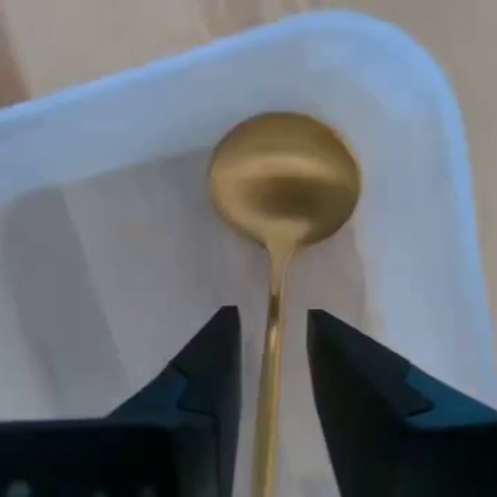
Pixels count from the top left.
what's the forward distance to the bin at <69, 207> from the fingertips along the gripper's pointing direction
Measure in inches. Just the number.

1.7

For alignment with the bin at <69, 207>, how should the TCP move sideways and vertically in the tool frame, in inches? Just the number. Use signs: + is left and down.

2.6, -0.7

